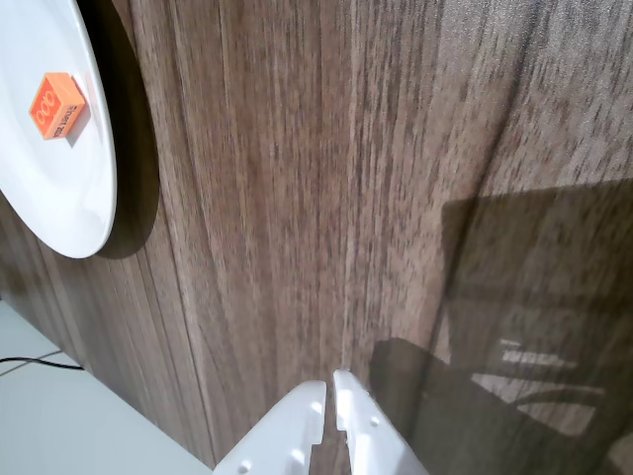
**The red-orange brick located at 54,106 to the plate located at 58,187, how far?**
approximately 8 cm

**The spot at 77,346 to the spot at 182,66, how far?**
approximately 36 cm

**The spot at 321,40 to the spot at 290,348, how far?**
approximately 13 cm

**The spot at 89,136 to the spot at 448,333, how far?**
approximately 20 cm

